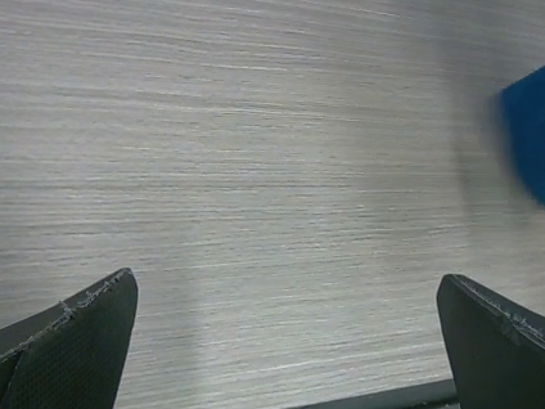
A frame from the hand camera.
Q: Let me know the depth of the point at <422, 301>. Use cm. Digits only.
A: 40.9
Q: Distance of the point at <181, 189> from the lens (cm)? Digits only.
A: 36.2
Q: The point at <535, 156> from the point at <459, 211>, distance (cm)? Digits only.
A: 9.8
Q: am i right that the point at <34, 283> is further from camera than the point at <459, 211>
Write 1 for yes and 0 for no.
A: 0
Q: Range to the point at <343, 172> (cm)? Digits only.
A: 41.2
